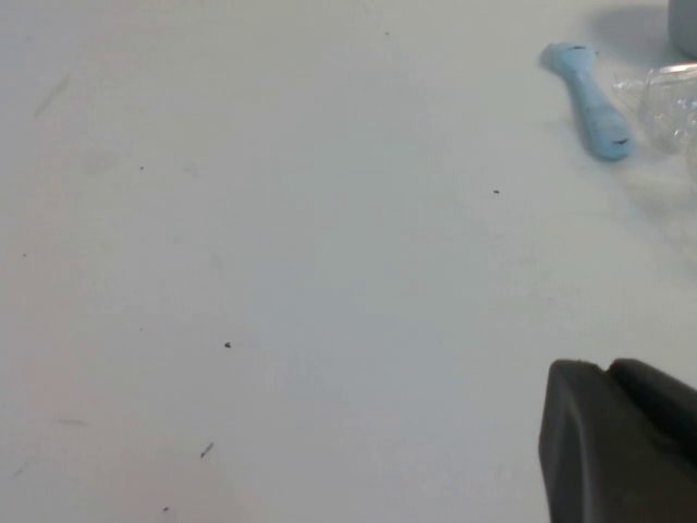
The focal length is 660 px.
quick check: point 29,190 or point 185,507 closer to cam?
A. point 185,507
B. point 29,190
A

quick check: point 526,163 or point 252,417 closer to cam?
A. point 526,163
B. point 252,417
B

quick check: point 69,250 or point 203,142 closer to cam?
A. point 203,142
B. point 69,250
B

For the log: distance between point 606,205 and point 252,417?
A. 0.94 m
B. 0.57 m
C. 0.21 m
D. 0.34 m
C

